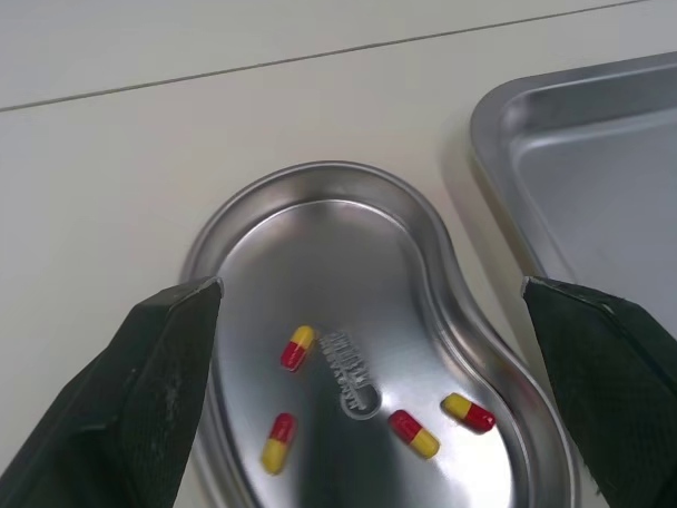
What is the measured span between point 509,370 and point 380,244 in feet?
0.238

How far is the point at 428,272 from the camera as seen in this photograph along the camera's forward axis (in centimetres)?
17.8

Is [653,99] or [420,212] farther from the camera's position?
[653,99]

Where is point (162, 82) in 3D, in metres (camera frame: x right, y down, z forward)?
(-0.109, -0.106, 0.269)

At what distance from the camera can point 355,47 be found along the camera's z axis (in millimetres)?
282

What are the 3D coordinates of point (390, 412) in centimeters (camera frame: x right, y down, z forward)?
(1.9, 5.8, 16.1)

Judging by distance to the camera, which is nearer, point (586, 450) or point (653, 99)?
point (586, 450)

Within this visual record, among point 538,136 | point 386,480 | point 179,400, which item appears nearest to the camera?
point 179,400

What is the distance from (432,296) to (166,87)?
0.205m

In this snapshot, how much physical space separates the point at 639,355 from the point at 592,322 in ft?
0.037

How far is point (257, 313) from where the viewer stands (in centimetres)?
18.2

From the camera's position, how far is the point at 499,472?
0.147 metres

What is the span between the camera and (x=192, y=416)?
8.0 cm

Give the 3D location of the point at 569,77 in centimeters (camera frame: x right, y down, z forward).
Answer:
(12.3, -9.4, 23.1)

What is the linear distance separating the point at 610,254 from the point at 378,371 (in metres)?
0.121

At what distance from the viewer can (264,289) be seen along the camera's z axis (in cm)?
18.8

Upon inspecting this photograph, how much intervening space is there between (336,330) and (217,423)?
56mm

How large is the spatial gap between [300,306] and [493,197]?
10.7 centimetres

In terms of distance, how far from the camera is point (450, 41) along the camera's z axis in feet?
0.923

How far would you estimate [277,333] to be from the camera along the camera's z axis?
0.585ft

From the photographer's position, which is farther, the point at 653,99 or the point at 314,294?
the point at 653,99

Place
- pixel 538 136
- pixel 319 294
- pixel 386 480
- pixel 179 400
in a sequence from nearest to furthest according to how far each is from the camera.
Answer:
pixel 179 400
pixel 386 480
pixel 319 294
pixel 538 136

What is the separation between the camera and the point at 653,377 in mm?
62
